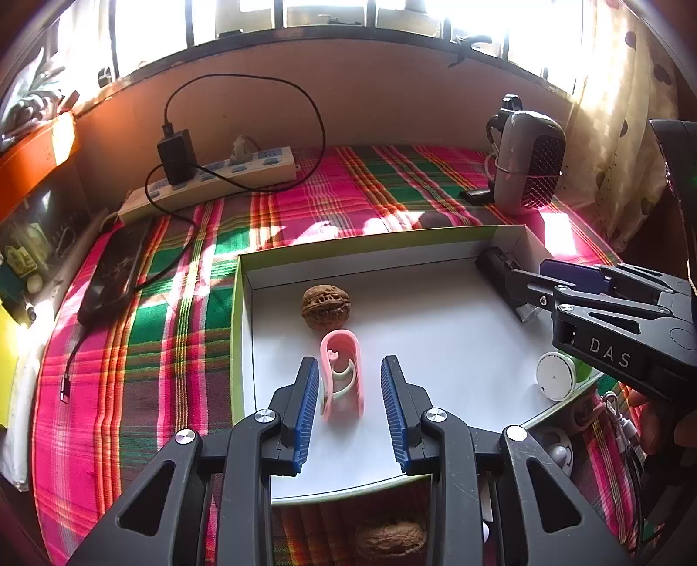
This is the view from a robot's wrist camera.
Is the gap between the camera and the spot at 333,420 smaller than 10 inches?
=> Yes
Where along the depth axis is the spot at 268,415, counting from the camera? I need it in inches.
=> 3.0
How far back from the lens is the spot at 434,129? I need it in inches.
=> 16.1
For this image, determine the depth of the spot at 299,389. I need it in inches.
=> 3.6
